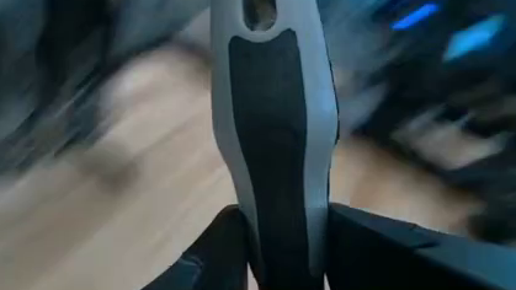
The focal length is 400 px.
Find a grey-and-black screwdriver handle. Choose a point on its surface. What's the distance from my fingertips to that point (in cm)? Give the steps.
Where the fingertips would meet: pixel (291, 227), depth ≈ 11.0 cm
Grey-and-black screwdriver handle: pixel (274, 94), depth ≈ 8.4 cm
Ahead = object depth − fingertip depth = 8.4 − 11.0 = -2.6 cm
Right of the fingertips ≈ -0.6 cm
Down from the fingertips ≈ -3.2 cm
Distance = √(ahead² + right² + down²) = √((-2.6)² + (-0.6)² + (-3.2)²) = 4.2 cm
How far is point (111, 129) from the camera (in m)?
0.445
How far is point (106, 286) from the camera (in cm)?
30.6
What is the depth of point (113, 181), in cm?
39.0
